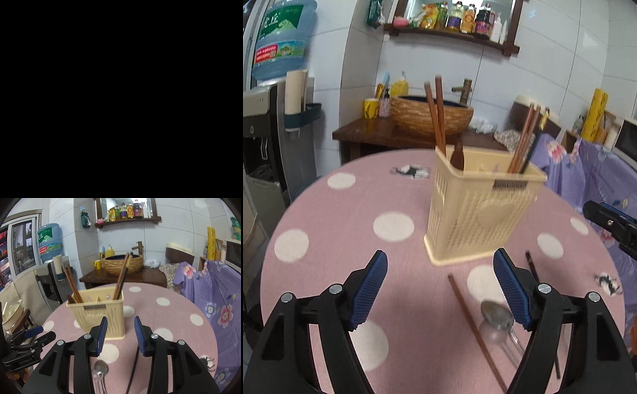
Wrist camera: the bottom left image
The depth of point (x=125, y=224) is 0.830 meters.
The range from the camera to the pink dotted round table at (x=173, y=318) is 0.318 meters.
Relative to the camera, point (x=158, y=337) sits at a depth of 0.075 meters.
